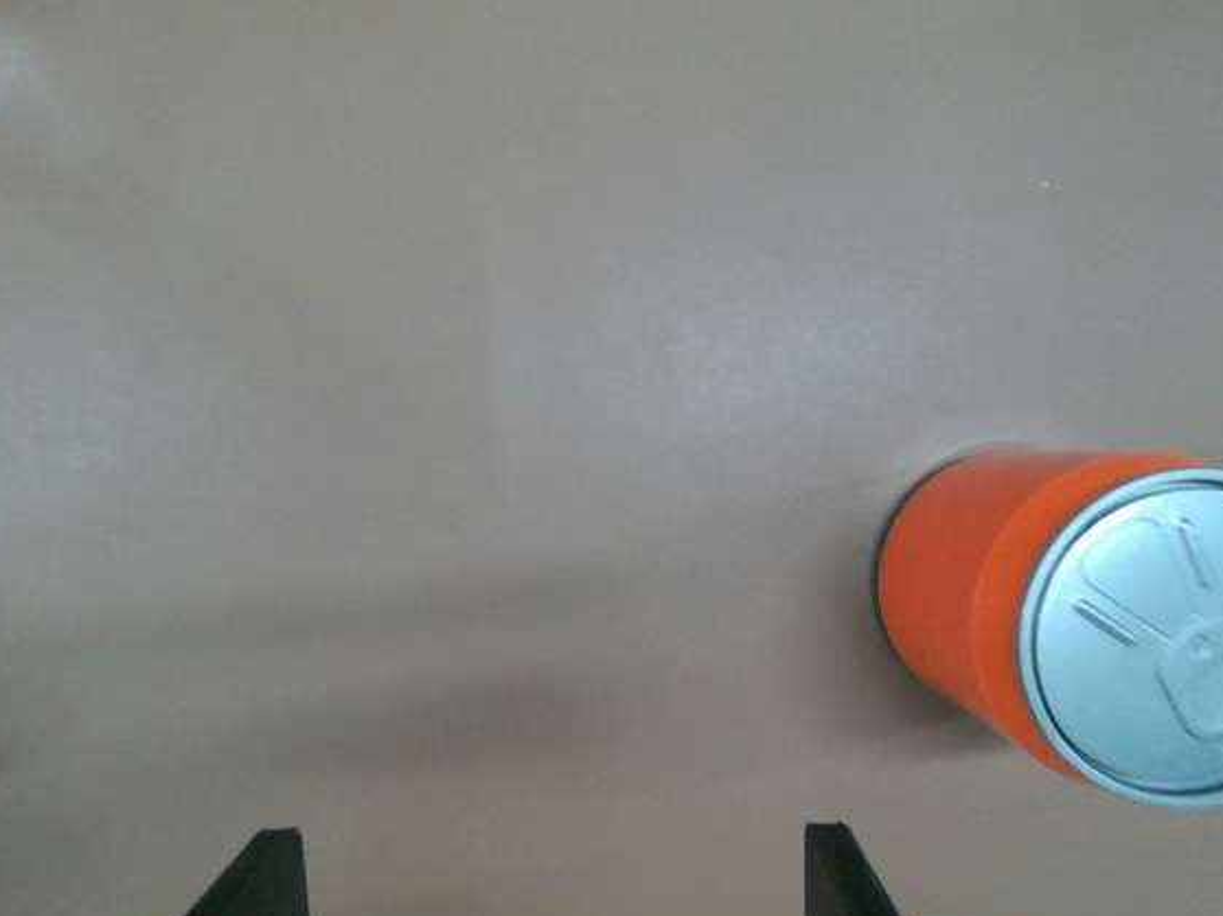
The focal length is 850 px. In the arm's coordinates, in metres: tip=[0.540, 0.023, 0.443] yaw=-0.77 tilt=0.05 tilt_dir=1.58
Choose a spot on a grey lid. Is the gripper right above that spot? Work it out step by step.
Grey lid: at (1164, 614)
Going straight down, the gripper lands at: (615, 563)
Error right in the picture ≈ 0.273 m
Error up in the picture ≈ -0.004 m
Picture right, in the arm's axes = (cos(yaw), sin(yaw)) = (cos(-0.77), sin(-0.77)) = (0.718, -0.696)
Picture up, in the arm's axes = (-sin(yaw), cos(yaw)) = (0.696, 0.718)
Move = error right * picture right + error up * picture up = 0.273 * (0.718, -0.696) + (-0.004) * (0.696, 0.718) = (0.193, -0.193) m
Target = tip + move = (0.540, 0.023) + (0.193, -0.193) = (0.733, -0.170) m
Distance to move = sqrt(0.193^2 + (-0.193)^2) = 0.273 m
Lined up (within 0.02 m)? 0.273 >= 0.02, so no
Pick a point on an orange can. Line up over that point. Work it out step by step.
Orange can: at (1105, 603)
Going straight down, the gripper lands at: (615, 563)
Error right in the picture ≈ 0.244 m
Error up in the picture ≈ 0.001 m
Picture right, in the arm's axes = (cos(yaw), sin(yaw)) = (cos(-0.77), sin(-0.77)) = (0.718, -0.696)
Picture up, in the arm's axes = (-sin(yaw), cos(yaw)) = (0.696, 0.718)
Move = error right * picture right + error up * picture up = 0.244 * (0.718, -0.696) + 0.001 * (0.696, 0.718) = (0.176, -0.169) m
Target = tip + move = (0.540, 0.023) + (0.176, -0.169) = (0.716, -0.146) m
Distance to move = sqrt(0.176^2 + (-0.169)^2) = 0.244 m
Lined up before the move (within 0.02 m)? 0.244 >= 0.02, so no
